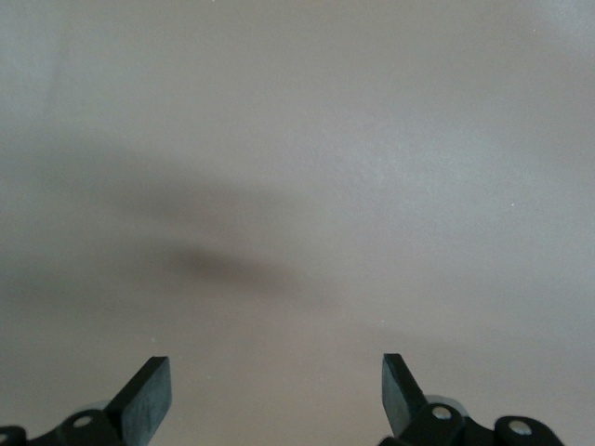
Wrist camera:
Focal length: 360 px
The spot at pixel column 381, row 244 from the spot at pixel column 133, row 423, distance in centimeters? Format: JSON
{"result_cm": 26.2}
The spot at pixel column 249, row 55 from the spot at pixel column 196, row 367, distance in centimeters? Format: JSON
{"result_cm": 29.1}
The spot at pixel column 286, row 147 from the spot at pixel column 470, row 428, distance in centimeters? Format: JSON
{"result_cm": 25.9}
Check whether the distance from the camera to the spot at pixel column 286, row 147 is below 10 centimetres. Format: JSON
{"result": false}
From the camera's point of view, is the spot at pixel column 133, row 423 or the spot at pixel column 196, row 367 farther away? Format: JSON
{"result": "spot at pixel column 196, row 367"}
What's the distance from my viewpoint to the spot at pixel column 249, row 55 in centimeters? Format: JSON
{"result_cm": 30.5}
